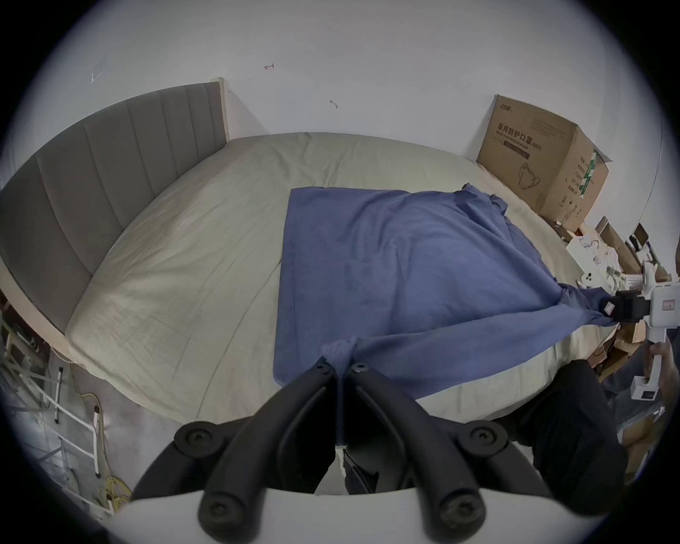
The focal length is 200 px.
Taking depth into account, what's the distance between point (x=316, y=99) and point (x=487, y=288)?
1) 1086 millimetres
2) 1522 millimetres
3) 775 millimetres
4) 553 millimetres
1
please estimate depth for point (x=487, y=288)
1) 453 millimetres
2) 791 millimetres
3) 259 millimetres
3
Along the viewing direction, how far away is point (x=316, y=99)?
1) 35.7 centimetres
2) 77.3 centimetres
2
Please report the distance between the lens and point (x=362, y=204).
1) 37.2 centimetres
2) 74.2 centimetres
1
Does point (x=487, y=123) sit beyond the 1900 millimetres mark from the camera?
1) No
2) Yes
1
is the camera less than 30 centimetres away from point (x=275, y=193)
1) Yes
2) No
2
